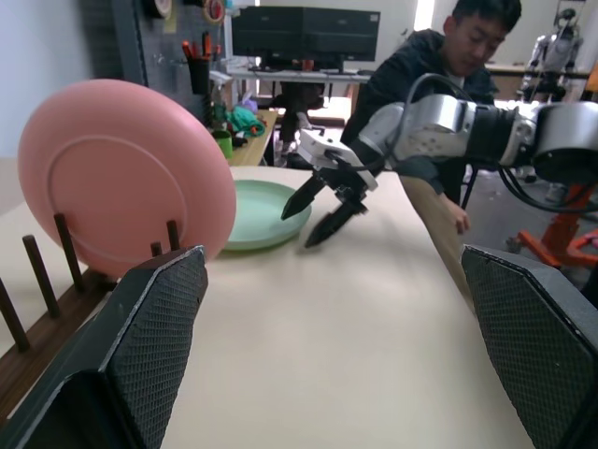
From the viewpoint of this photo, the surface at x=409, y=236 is 49 centimeters away.
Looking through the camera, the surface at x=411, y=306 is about 36 centimeters away.
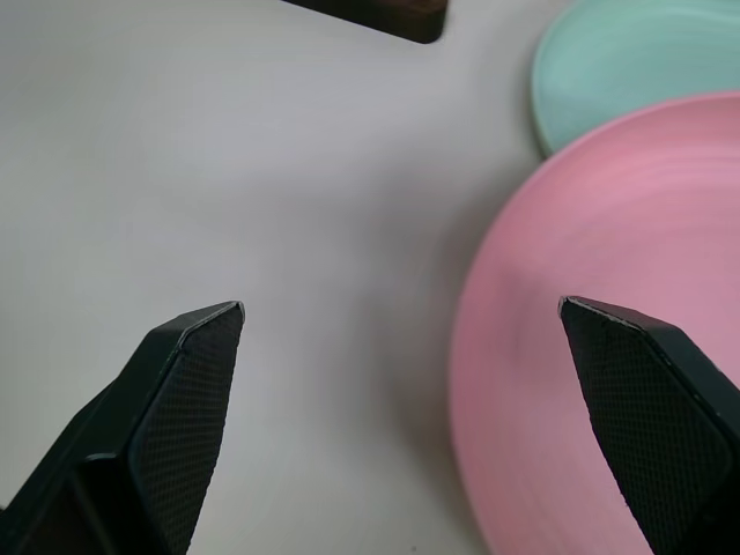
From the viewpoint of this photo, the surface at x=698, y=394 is 6 centimeters away.
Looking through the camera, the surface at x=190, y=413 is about 7 centimeters away.
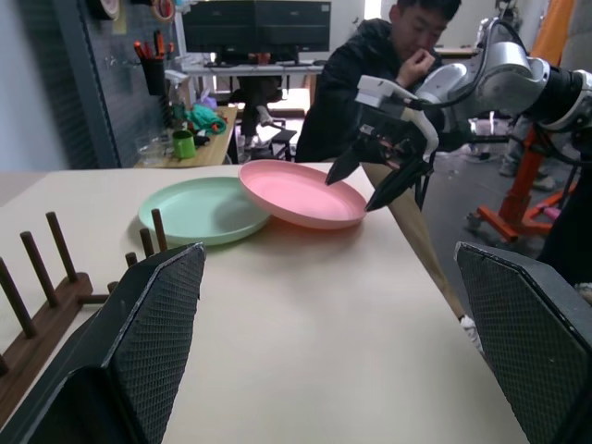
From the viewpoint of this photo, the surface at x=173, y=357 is 8 centimeters away.
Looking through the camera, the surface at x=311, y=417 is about 25 centimeters away.
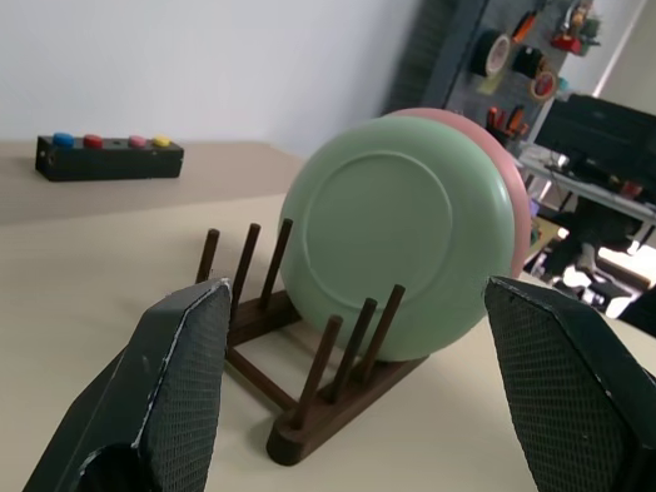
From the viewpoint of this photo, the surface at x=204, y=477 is 8 centimeters away.
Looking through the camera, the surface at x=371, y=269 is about 36 centimeters away.
